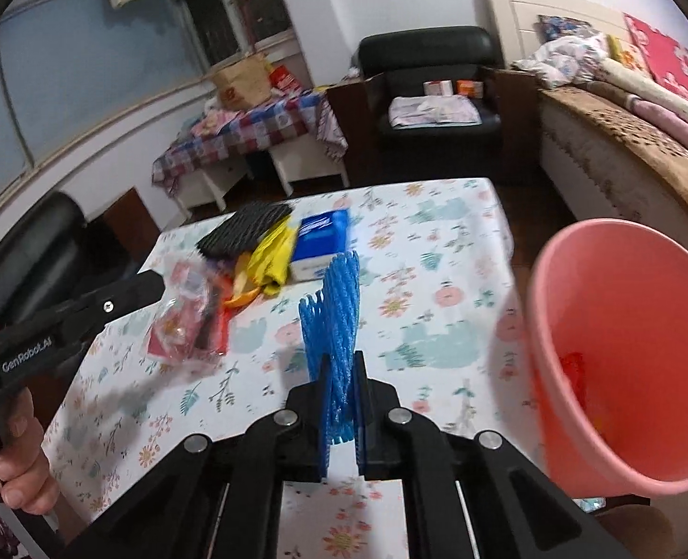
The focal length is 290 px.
Of the surface at 377,417 and the surface at 435,248, the one in front from the camera's view is the surface at 377,417.
Of the surface at 549,287 and the surface at 555,335, the one in front from the camera's view is the surface at 549,287.
Of the surface at 128,266 and the surface at 144,187, the one in front from the camera's view is the surface at 128,266.
From the viewpoint of this photo, the surface at 410,218 is 297 mm away.
The segment joining the surface at 555,335 and the surface at 435,248 has a length of 165 mm.
The direct distance between the surface at 144,187 and the surface at 128,266 works out to 1044 mm.
